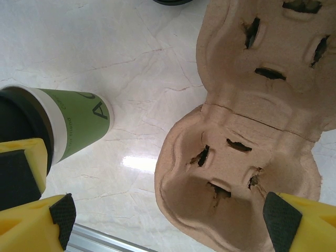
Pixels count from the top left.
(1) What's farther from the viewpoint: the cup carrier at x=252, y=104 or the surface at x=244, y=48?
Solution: the surface at x=244, y=48
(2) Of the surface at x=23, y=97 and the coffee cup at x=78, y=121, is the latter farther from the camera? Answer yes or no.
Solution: yes
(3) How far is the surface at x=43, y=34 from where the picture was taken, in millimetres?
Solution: 296 millimetres
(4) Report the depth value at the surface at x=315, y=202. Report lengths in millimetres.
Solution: 77 millimetres
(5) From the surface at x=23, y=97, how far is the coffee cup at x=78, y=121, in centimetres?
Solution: 5.2 centimetres
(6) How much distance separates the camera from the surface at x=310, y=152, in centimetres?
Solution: 12.3 centimetres
